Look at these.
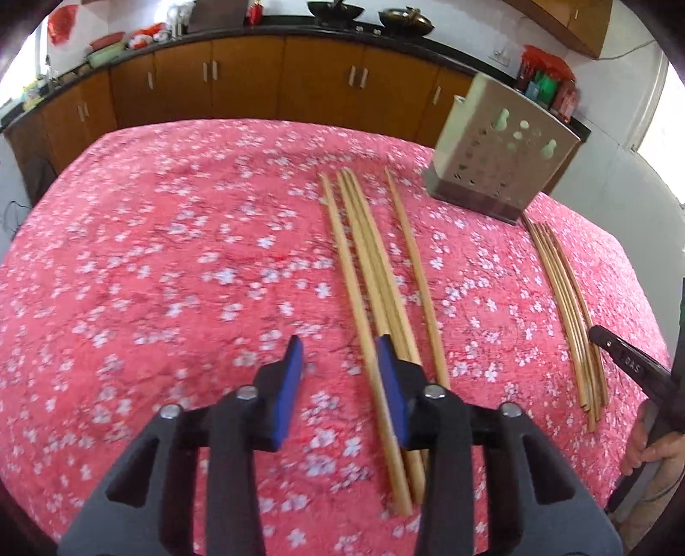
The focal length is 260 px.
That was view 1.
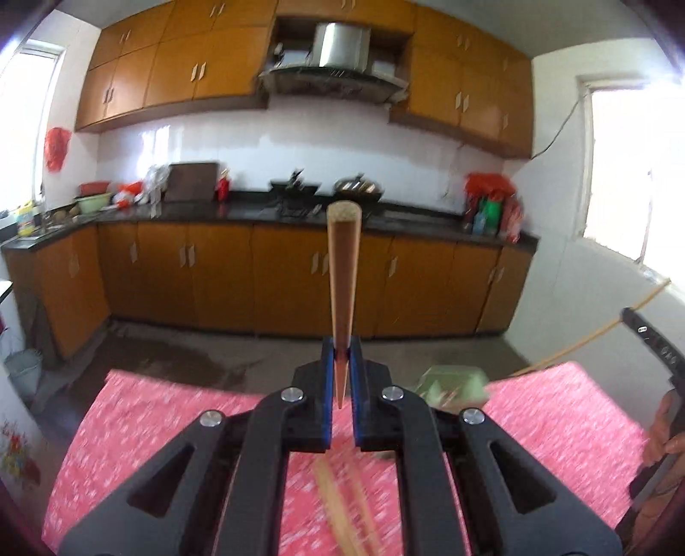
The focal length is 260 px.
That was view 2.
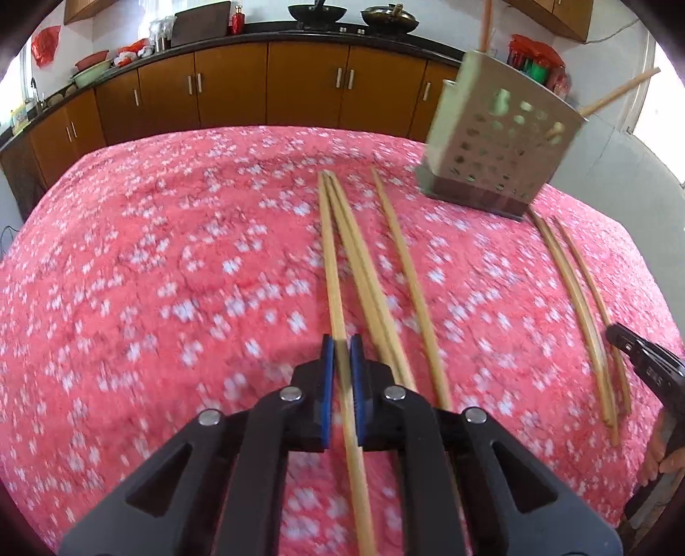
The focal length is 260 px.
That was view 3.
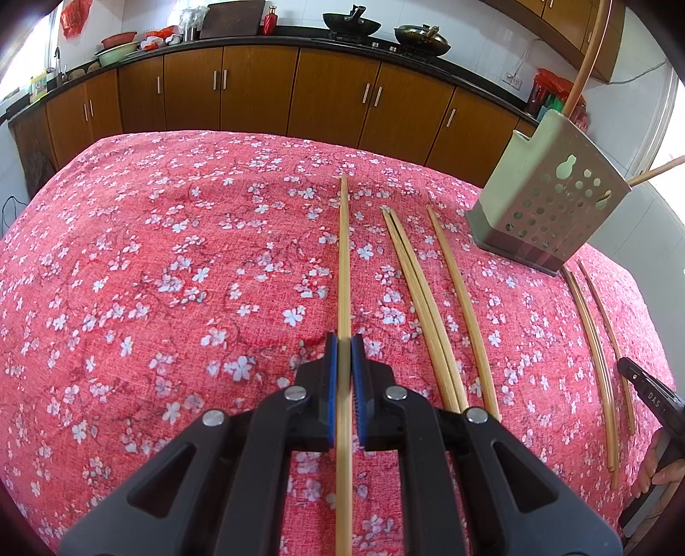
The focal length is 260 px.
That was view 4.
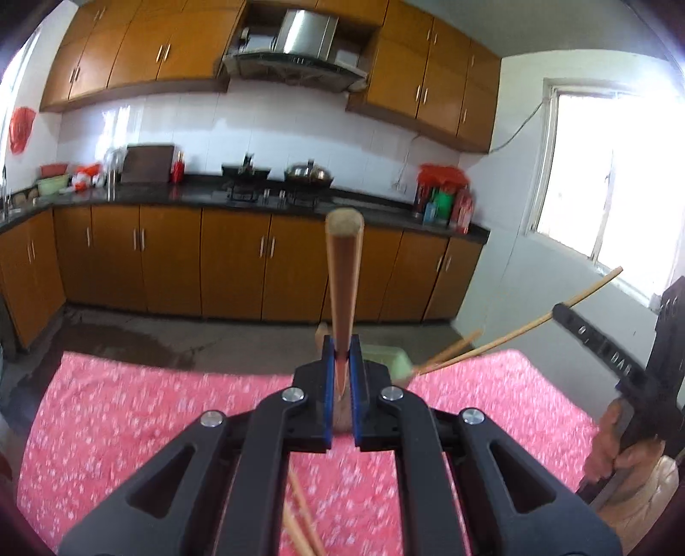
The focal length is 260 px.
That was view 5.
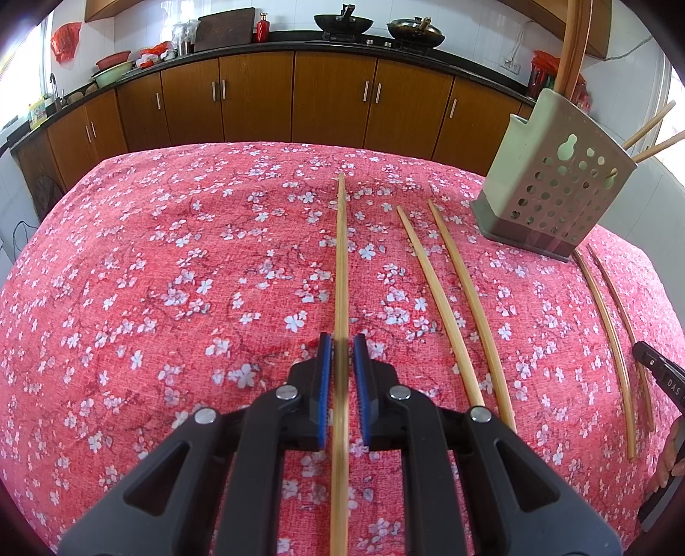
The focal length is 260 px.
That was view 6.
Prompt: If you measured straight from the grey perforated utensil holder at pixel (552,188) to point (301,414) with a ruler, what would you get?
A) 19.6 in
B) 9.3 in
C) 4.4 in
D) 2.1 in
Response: B) 9.3 in

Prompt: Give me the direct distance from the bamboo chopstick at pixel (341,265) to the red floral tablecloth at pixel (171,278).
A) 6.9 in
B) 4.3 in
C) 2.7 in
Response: B) 4.3 in

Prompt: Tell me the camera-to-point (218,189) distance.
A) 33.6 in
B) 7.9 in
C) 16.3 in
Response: B) 7.9 in

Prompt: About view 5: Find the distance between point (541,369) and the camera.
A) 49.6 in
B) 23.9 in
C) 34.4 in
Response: A) 49.6 in

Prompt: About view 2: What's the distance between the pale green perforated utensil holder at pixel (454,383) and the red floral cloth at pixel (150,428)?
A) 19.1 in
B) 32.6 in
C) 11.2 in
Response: A) 19.1 in

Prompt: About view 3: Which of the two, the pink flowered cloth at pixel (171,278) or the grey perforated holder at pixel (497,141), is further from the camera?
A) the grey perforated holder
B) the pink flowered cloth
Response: A) the grey perforated holder

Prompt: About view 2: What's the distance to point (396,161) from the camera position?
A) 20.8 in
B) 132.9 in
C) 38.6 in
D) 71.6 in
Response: D) 71.6 in

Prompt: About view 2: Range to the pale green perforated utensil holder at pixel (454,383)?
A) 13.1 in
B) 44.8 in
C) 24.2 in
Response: A) 13.1 in

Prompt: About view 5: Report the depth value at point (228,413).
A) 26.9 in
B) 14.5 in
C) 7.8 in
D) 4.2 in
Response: B) 14.5 in

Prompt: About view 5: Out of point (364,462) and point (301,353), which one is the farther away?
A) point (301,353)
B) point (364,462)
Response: A) point (301,353)

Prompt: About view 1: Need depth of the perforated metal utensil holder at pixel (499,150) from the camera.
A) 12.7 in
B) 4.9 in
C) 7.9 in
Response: C) 7.9 in

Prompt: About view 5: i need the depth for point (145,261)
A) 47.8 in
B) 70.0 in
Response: A) 47.8 in

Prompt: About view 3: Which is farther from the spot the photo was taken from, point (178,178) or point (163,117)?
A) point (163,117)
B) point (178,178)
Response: A) point (163,117)

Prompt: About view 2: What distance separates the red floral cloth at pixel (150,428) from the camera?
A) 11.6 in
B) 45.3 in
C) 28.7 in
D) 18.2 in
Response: A) 11.6 in

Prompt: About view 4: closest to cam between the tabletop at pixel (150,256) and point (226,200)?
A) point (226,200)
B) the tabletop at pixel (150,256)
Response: B) the tabletop at pixel (150,256)

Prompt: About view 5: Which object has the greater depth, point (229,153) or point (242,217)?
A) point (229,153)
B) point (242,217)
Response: A) point (229,153)

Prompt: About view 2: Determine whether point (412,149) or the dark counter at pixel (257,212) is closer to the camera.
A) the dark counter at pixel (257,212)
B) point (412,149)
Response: A) the dark counter at pixel (257,212)

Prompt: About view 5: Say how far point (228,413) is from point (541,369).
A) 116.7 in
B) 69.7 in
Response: B) 69.7 in

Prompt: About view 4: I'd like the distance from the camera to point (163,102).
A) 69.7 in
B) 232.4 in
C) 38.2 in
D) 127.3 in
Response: C) 38.2 in

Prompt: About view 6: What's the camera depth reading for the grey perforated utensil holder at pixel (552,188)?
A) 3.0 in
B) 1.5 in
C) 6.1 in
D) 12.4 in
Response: C) 6.1 in

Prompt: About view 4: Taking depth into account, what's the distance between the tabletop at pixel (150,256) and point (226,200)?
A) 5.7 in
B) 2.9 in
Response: B) 2.9 in

